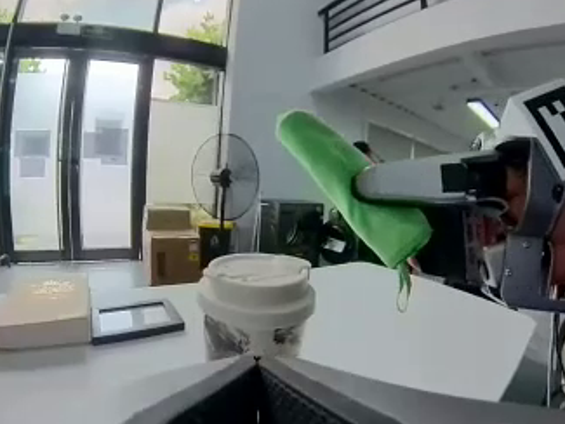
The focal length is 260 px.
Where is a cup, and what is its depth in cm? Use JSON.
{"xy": [256, 298], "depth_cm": 16.5}
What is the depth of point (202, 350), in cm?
38.3
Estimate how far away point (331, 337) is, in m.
0.437
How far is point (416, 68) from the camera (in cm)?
263.8
